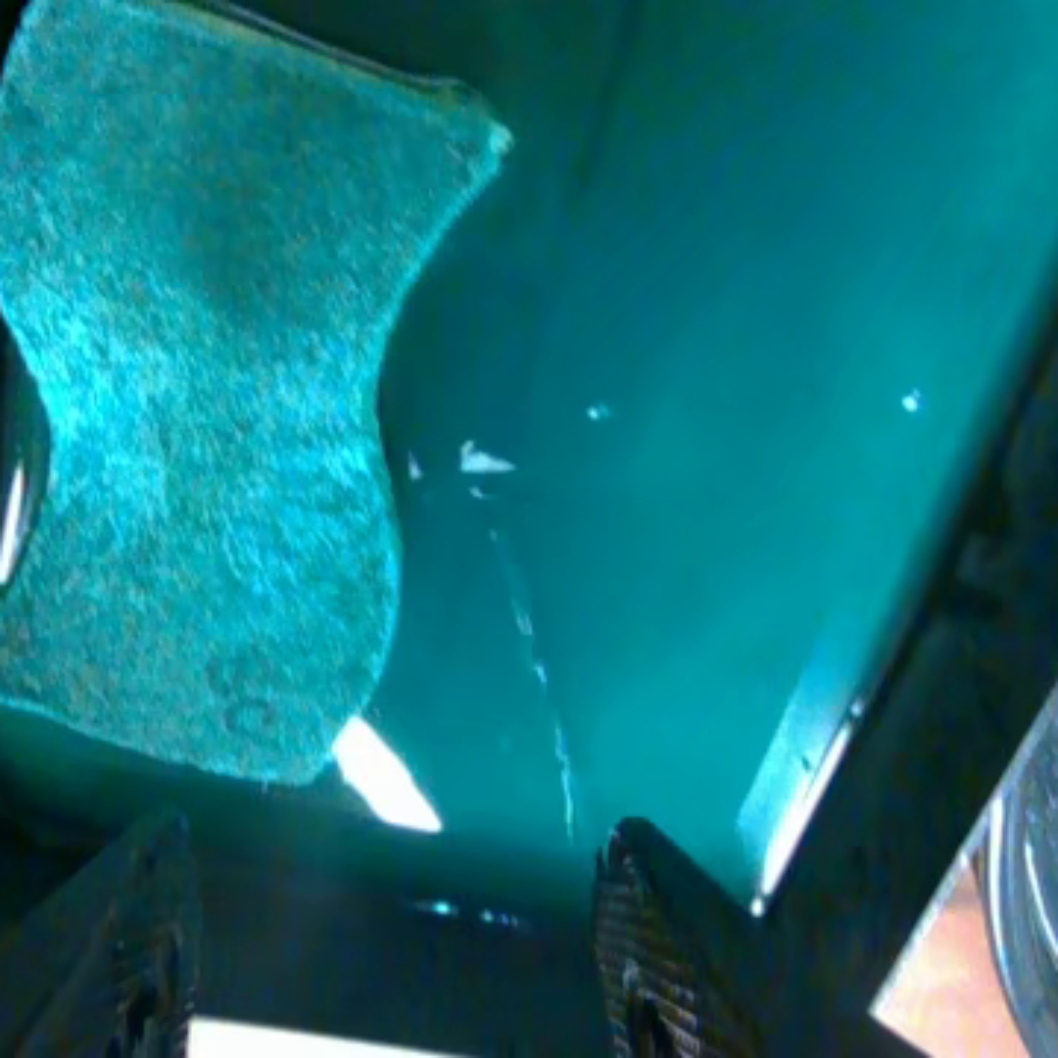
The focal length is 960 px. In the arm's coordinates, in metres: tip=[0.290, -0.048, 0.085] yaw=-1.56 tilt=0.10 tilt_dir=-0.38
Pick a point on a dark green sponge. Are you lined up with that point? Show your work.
Dark green sponge: at (230, 177)
Spot straight below the gripper: (376, 582)
Offset right in the picture ≈ -0.020 m
Offset up in the picture ≈ 0.064 m
Picture right, in the arm's axes = (cos(yaw), sin(yaw)) = (cos(-1.56), sin(-1.56)) = (0.011, -1.000)
Picture up, in the arm's axes = (-sin(yaw), cos(yaw)) = (1.000, 0.011)
Move = offset right * picture right + offset up * picture up = -0.020 * (0.011, -1.000) + 0.064 * (1.000, 0.011) = (0.064, 0.021) m
New position = tip + move = (0.290, -0.048) + (0.064, 0.021) = (0.354, -0.027) m
Distance to move = sqrt(0.064^2 + 0.021^2) = 0.067 m
Lined up (within 0.02 m)? 0.067 >= 0.02, so no
